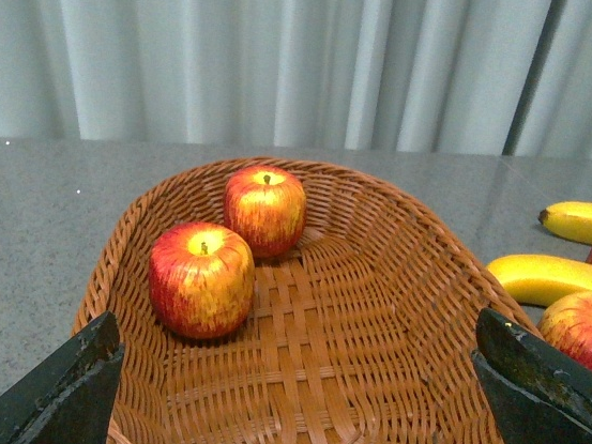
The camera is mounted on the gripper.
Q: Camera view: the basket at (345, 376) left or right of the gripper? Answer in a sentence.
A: To center on the basket at (345, 376), the arm must translate right.
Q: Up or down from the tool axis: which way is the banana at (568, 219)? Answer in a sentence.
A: In the gripper's own frame, pointing straight at the banana at (568, 219) requires the gripper to move down.
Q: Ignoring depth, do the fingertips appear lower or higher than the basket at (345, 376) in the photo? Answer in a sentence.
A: In the photo, the fingertips appear higher than the basket at (345, 376).
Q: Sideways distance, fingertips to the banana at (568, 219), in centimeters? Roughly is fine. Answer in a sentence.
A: The horizontal offset in the image from the tool tip to the banana at (568, 219) is 31 cm right.
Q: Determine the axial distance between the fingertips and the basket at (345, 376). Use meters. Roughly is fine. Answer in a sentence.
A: Along the gripper's pointing direction, the basket at (345, 376) lies ahead of the fingertips by 0.10 m.
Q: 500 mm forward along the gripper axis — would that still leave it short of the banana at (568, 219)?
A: No.
